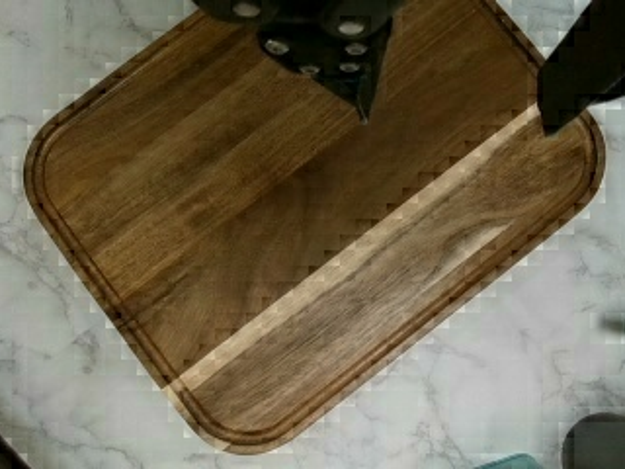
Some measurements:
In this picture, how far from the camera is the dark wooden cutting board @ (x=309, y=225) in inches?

18.4

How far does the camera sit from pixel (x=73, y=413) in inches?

18.7

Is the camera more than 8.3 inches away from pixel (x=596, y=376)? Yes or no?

Yes.

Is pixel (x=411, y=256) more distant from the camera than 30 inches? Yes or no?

No.

